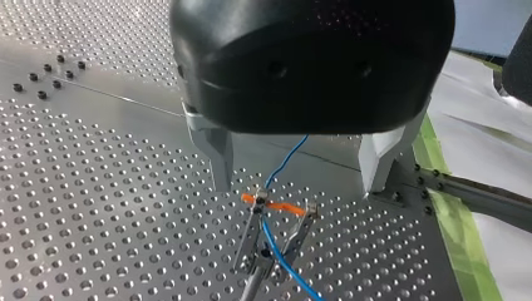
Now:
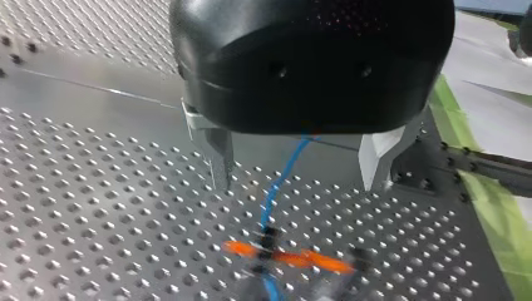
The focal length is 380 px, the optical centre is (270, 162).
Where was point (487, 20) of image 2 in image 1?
[474, 60]
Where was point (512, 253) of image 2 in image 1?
[463, 257]
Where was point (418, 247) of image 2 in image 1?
[385, 245]
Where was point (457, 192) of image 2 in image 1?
[423, 205]
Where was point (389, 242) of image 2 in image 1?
[361, 239]
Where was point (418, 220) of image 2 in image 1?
[387, 224]
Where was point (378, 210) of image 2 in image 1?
[355, 214]
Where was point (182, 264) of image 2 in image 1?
[197, 241]
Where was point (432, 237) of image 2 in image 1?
[397, 238]
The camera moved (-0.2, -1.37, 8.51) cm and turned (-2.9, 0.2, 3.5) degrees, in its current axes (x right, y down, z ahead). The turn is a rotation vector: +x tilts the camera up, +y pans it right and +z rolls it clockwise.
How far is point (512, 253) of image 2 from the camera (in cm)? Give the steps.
In image 1: (463, 257)
Lens distortion: small
Without the rotation = (463, 257) rotated by (2.9, -0.2, -3.5) degrees = (464, 225)
Parallax in x = 464 − 512 = -48 px
Pixels from centre = 464 − 270 = 194 px
Depth = (focal length × move right − pixels from centre × move ahead) / parallax = (380 × (-0.2) − 194 × 8.51) / (-48) = (-76 − 1650.94) / (-48) = -1726.94 / (-48) = 36.0 cm
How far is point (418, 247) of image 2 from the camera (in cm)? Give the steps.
In image 1: (385, 245)
Lens distortion: small
Without the rotation = (385, 245) rotated by (2.9, -0.2, -3.5) degrees = (387, 218)
Parallax in x = 387 − 418 = -31 px
Pixels from centre = 387 − 270 = 117 px
Depth = (focal length × move right − pixels from centre × move ahead) / parallax = (380 × (-0.2) − 117 × 8.51) / (-31) = (-76 − 995.67) / (-31) = -1071.67 / (-31) = 34.6 cm
